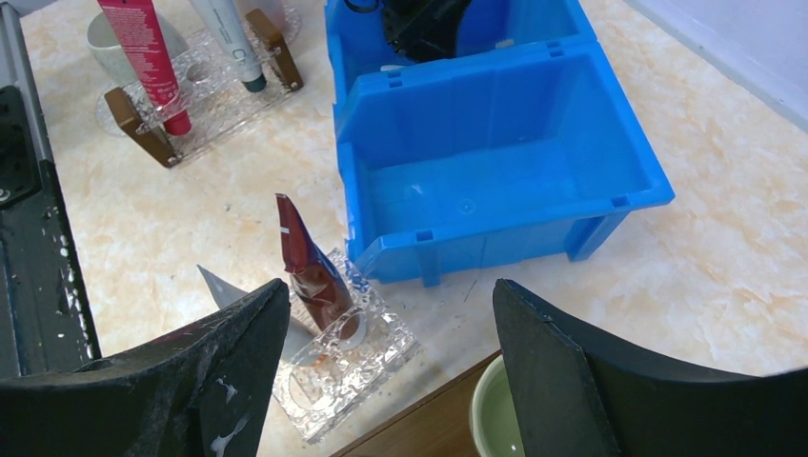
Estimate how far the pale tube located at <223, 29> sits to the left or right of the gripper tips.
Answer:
178 millimetres left.
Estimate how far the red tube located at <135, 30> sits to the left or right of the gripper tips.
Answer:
242 millimetres left.
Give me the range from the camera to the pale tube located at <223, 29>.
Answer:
Around 412 millimetres.
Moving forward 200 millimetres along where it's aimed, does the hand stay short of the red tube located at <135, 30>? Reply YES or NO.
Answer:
YES.
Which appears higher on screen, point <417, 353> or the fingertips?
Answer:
The fingertips.
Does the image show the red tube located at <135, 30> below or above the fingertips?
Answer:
Above.
